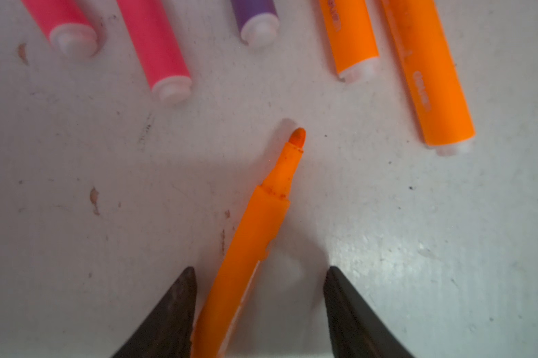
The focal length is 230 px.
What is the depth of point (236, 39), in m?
0.093
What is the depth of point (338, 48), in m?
0.086
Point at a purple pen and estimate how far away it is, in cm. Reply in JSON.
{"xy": [258, 21], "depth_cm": 8.2}
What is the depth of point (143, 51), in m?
0.082
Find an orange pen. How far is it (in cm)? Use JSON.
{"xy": [267, 209], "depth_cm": 8.5}
